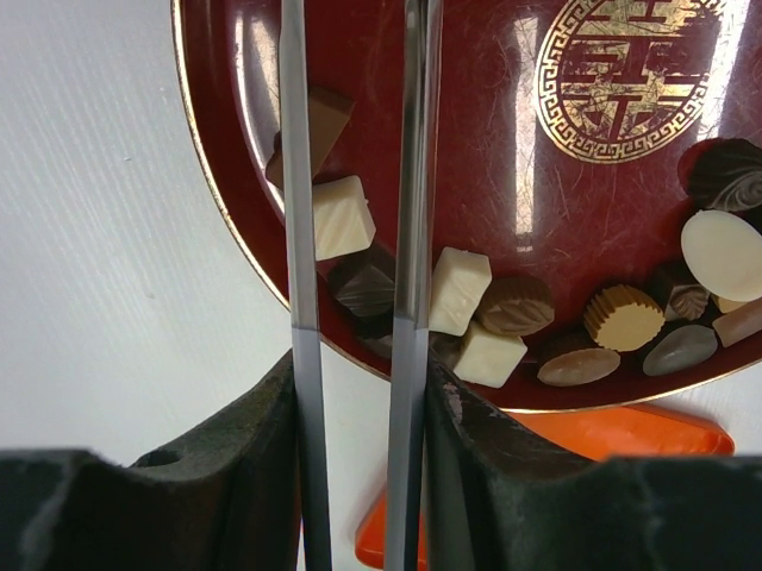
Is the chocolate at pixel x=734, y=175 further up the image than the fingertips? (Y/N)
Y
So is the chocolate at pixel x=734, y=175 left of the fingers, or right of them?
right
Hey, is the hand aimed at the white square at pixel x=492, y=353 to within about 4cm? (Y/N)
N
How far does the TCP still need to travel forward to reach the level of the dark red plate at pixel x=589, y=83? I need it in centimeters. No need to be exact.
9cm
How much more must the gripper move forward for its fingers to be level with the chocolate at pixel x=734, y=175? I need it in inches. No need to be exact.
3in
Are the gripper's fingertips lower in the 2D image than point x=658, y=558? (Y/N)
N
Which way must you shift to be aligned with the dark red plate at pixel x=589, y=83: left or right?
right
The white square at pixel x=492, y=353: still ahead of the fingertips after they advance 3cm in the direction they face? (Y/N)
Y
